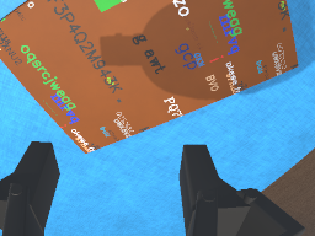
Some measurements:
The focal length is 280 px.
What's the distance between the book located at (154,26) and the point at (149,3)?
roughly 2.1 cm
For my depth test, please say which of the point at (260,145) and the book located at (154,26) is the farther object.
the point at (260,145)
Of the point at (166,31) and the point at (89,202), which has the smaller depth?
the point at (166,31)
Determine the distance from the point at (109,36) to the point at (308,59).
roughly 21.4 cm
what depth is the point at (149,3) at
roughly 20.4 cm
